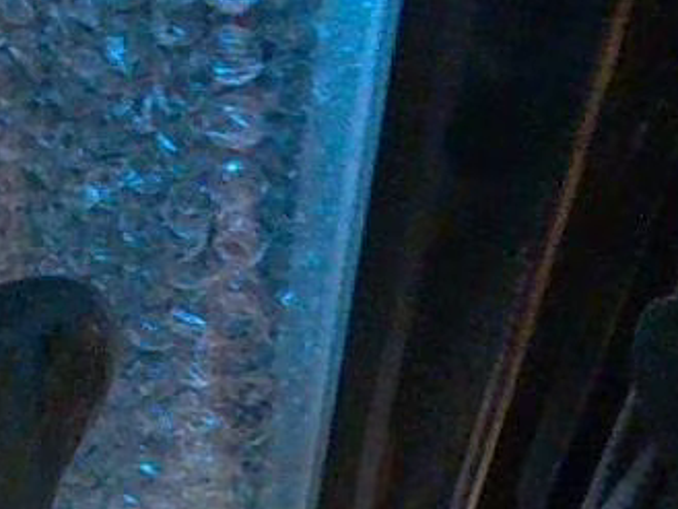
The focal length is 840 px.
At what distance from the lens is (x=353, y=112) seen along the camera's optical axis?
12.0 cm

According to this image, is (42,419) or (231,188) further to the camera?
(231,188)

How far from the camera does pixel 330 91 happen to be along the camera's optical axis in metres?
0.119

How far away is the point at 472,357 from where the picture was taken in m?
0.139

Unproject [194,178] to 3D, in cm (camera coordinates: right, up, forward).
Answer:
(-2.2, 1.2, 12.8)

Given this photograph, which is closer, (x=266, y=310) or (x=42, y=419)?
(x=42, y=419)

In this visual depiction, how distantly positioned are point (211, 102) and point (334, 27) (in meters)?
0.021

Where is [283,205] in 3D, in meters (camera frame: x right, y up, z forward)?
(-0.009, 0.008, 0.129)

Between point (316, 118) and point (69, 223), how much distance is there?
0.049 meters

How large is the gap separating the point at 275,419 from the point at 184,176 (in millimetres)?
53

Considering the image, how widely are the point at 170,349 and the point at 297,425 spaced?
0.092 feet

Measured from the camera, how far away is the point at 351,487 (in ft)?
0.531

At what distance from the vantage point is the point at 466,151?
12.1cm

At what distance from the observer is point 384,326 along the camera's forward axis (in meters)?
0.139

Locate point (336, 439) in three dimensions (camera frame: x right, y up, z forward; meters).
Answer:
(-0.001, -0.035, 0.156)

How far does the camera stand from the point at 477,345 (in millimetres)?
137

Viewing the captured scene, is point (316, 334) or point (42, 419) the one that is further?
point (316, 334)

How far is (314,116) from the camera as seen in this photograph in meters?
0.121

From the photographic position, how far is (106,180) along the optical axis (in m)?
0.133

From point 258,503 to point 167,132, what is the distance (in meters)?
0.085

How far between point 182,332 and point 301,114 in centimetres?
4.8
